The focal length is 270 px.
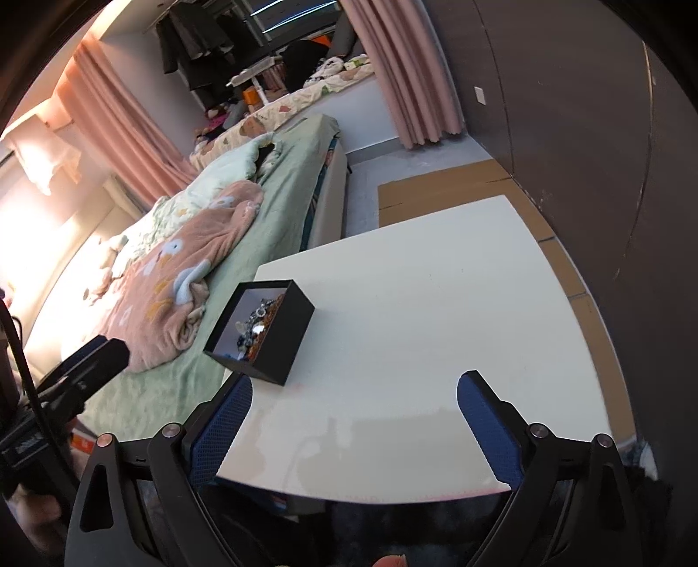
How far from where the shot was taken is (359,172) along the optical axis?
5.175 feet

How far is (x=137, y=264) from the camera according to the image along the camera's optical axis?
0.872m

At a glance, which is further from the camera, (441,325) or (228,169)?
(228,169)

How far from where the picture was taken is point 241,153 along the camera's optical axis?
86.1cm

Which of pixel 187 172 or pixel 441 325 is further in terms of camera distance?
pixel 187 172

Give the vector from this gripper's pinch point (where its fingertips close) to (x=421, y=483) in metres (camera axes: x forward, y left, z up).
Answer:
(0.049, -0.055, -0.114)

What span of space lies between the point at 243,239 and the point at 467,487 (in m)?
0.644

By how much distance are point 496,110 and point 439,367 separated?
119.0 cm

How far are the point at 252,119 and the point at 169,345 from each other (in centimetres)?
165.3

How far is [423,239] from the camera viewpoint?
0.350 metres

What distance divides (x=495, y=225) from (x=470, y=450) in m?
0.272

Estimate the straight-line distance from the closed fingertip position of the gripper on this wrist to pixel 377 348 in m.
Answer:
0.156

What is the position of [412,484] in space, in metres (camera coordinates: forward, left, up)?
(0.180, -0.049, -0.152)

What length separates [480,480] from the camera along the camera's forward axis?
0.159 metres

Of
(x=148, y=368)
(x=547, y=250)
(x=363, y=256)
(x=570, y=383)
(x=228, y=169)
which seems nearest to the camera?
(x=570, y=383)

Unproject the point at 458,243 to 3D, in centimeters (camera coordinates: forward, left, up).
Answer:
(32.0, -13.5, 7.3)

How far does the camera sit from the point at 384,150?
5.222 feet

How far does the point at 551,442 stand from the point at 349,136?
1.855 meters

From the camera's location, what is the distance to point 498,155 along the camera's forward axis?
3.445 ft

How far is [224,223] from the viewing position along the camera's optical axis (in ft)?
2.177

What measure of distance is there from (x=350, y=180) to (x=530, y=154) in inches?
42.86

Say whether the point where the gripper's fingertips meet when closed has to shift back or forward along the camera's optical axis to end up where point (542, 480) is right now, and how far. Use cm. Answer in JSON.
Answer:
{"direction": "back", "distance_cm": 8.6}

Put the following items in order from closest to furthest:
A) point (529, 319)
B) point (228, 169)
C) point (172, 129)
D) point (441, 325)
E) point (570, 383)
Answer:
point (570, 383)
point (529, 319)
point (441, 325)
point (228, 169)
point (172, 129)

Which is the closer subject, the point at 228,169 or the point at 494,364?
the point at 494,364

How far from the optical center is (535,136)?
2.044 feet

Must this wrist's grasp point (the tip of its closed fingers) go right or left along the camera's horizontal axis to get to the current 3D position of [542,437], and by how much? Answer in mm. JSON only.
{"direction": "right", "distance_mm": 56}

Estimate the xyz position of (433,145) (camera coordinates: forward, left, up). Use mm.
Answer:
(1467, -514, 996)
